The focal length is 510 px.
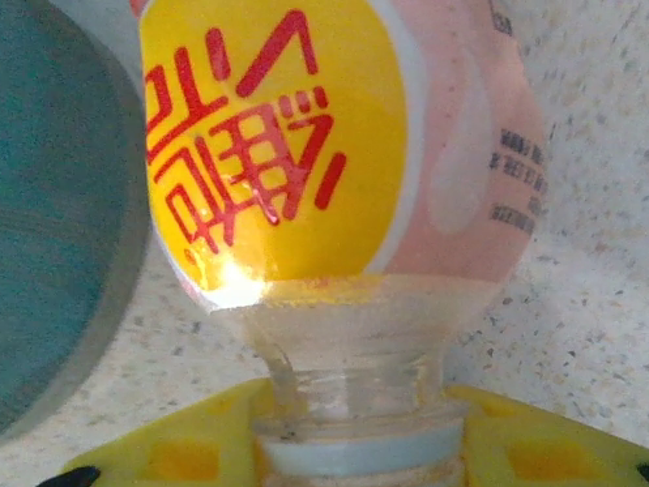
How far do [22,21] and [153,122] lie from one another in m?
0.14

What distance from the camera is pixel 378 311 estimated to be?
0.197 ft

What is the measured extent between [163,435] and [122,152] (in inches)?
6.11

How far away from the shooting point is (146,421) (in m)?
0.20

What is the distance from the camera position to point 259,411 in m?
0.08

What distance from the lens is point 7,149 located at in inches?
6.12

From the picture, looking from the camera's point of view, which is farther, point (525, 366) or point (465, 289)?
point (525, 366)

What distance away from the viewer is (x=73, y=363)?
20.3cm

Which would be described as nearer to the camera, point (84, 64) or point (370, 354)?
point (370, 354)

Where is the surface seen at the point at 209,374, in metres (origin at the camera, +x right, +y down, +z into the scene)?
(-0.043, 0.049, 0.197)

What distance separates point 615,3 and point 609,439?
0.516 ft

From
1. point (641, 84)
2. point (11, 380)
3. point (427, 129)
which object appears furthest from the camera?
point (11, 380)

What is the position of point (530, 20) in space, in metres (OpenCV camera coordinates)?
(0.073, -0.079, 0.173)

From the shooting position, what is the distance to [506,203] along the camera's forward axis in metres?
0.06

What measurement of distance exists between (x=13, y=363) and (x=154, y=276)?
2.17 inches

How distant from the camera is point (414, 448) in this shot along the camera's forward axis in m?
0.06

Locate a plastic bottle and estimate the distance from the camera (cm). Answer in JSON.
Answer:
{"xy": [331, 125], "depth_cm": 5.5}

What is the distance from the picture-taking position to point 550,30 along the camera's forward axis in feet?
0.56
